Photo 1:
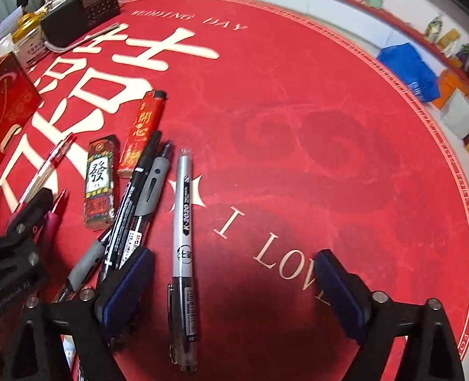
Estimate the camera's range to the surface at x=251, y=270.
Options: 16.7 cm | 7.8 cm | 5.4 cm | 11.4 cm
11.4 cm
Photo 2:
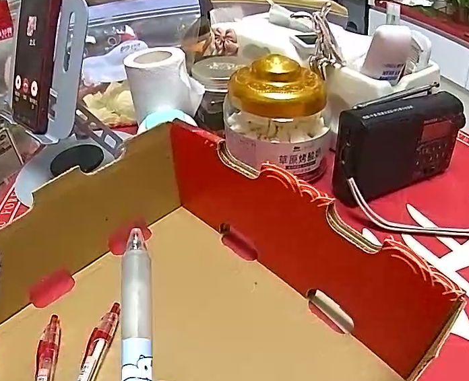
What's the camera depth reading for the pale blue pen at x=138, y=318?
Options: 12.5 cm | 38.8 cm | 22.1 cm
12.5 cm
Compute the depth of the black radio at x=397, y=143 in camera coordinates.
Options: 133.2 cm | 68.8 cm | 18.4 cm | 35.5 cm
35.5 cm
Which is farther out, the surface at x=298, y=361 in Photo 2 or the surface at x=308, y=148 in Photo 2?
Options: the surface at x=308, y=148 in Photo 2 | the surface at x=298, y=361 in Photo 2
the surface at x=308, y=148 in Photo 2
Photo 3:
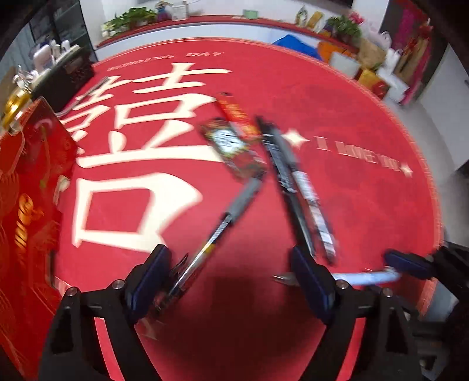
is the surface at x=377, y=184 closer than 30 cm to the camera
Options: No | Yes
Yes
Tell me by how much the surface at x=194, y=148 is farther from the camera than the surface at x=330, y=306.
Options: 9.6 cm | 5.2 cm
9.6 cm
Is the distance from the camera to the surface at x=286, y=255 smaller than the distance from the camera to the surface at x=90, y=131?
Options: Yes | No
Yes
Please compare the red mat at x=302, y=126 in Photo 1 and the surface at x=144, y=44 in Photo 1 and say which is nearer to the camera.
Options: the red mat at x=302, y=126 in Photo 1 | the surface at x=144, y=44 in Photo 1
the red mat at x=302, y=126 in Photo 1
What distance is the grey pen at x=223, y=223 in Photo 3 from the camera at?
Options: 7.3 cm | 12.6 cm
12.6 cm
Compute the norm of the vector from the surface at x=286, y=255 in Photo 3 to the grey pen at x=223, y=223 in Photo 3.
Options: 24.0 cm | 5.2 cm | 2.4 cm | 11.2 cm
5.2 cm
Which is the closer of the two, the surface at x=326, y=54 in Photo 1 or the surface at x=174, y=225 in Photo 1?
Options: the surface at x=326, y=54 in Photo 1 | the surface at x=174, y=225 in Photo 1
the surface at x=174, y=225 in Photo 1
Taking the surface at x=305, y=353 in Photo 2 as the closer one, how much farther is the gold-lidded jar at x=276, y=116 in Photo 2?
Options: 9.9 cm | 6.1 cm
9.9 cm
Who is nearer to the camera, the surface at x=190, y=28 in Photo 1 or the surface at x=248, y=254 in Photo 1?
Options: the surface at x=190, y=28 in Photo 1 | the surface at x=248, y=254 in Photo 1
the surface at x=248, y=254 in Photo 1
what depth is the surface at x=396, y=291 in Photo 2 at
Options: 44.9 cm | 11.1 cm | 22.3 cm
22.3 cm
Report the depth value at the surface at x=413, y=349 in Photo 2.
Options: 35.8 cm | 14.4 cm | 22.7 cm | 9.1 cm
22.7 cm
